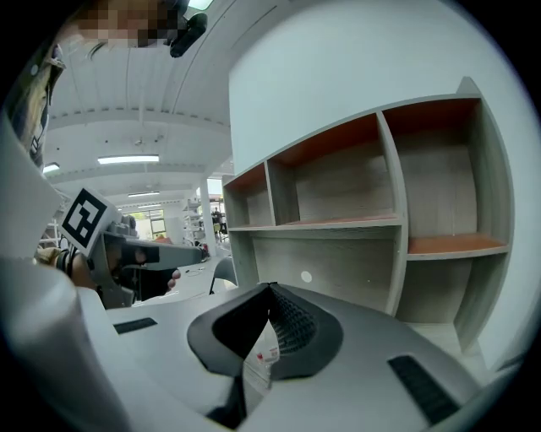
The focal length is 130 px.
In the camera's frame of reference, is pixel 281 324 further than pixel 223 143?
No

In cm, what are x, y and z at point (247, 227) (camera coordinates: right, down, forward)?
(-9.2, 3.1, 49.2)

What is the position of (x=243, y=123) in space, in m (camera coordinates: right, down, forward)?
(-0.153, -0.545, 0.613)

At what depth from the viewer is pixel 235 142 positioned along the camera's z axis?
2.260 ft

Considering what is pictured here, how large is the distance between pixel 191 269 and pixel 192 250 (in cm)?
345.9

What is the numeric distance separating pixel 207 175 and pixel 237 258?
3.744 m

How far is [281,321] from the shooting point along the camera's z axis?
0.083m

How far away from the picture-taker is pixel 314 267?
0.440 metres

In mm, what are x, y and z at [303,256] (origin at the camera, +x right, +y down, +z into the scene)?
(123, 141, 470)

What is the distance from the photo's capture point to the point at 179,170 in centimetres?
300.5

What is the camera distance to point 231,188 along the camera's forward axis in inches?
23.77

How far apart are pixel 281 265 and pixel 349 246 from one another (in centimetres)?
31.2

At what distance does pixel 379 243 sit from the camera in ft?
0.923

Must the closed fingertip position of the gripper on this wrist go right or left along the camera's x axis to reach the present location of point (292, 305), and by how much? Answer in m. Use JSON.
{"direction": "right", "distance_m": 0.021}

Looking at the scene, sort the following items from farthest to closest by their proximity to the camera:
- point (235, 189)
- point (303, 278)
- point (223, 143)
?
point (223, 143) > point (235, 189) > point (303, 278)

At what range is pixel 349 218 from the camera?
33.0 cm

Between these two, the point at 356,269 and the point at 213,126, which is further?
the point at 213,126

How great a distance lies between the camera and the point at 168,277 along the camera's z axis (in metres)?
0.142

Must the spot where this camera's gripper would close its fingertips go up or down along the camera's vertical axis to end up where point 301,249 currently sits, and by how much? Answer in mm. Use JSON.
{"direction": "down", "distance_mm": 61}

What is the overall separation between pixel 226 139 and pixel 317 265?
116.44 inches

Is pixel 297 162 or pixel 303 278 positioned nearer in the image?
pixel 297 162

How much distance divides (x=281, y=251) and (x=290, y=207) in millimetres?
218

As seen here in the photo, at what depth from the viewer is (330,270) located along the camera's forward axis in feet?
1.300

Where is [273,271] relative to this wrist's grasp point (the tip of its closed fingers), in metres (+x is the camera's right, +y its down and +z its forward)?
(0.020, 0.202, 0.493)

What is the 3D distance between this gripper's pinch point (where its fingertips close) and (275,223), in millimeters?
265

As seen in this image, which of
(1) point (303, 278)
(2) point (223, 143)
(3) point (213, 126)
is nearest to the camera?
(1) point (303, 278)

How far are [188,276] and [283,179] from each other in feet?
10.065
